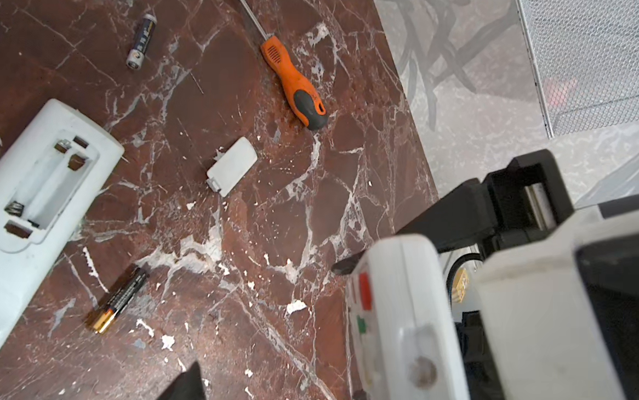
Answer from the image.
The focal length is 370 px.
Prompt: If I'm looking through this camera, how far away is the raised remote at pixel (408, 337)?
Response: About 7.1 cm from the camera.

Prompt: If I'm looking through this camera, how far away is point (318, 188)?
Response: About 42.3 cm from the camera.

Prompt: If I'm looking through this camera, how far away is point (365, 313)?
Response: About 7.7 cm from the camera.

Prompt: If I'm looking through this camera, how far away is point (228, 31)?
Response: About 34.7 cm from the camera.

